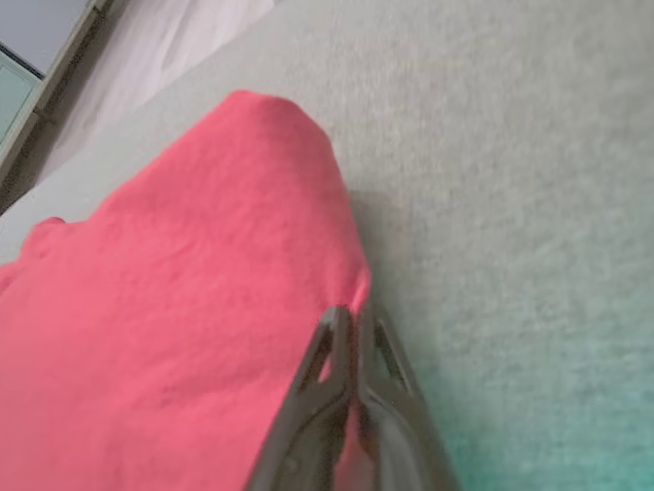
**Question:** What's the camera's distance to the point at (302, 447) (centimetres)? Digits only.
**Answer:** 6.6

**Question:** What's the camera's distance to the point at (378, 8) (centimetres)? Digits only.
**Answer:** 20.2

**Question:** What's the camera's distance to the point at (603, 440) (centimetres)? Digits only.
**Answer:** 8.0

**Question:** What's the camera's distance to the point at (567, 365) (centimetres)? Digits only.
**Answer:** 9.0

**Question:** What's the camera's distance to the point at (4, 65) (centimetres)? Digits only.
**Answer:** 205.8

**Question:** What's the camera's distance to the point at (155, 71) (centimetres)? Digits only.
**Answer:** 178.0

